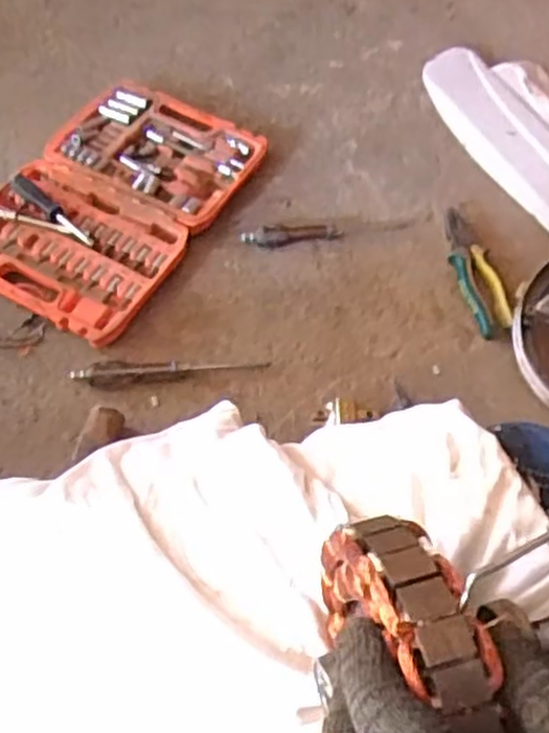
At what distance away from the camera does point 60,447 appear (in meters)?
0.77

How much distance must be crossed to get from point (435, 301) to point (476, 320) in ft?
0.17

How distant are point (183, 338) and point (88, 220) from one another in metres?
0.19

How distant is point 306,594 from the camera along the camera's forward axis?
39.3cm

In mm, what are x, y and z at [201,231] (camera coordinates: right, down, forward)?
(-89, -163, 905)

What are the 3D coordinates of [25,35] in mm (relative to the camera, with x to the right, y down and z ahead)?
(-364, -485, 1084)

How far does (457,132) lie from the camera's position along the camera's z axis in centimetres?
106.3

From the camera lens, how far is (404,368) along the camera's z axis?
0.85 metres

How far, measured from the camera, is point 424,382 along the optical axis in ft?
2.77

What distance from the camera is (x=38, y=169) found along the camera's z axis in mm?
909

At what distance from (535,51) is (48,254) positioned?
31.79 inches

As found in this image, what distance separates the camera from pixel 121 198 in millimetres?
905

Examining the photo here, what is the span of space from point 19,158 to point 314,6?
1.626 feet

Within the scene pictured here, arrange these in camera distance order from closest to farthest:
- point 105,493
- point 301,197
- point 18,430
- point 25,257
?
point 105,493 → point 18,430 → point 25,257 → point 301,197

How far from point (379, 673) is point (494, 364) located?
0.64 meters

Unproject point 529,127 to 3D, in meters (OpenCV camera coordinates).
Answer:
(0.354, -0.333, 1.056)

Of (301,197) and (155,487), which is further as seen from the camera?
(301,197)

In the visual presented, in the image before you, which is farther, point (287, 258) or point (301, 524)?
point (287, 258)

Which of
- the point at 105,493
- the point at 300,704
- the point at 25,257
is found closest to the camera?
the point at 300,704

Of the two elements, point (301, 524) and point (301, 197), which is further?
point (301, 197)

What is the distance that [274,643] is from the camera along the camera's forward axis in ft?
1.27

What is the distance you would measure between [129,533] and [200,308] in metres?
0.48

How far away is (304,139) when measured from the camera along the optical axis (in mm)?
1013
